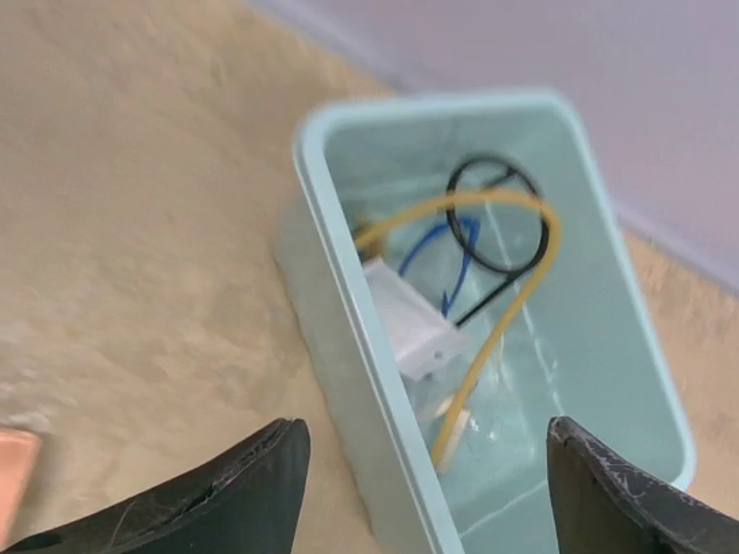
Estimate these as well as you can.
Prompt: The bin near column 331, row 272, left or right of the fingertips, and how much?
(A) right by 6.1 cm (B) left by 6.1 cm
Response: B

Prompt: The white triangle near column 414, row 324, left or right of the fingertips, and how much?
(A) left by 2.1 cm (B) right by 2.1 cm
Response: A

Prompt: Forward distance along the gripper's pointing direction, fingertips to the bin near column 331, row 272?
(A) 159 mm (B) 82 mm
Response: A

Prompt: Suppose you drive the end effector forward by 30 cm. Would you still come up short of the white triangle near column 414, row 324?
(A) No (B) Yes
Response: A

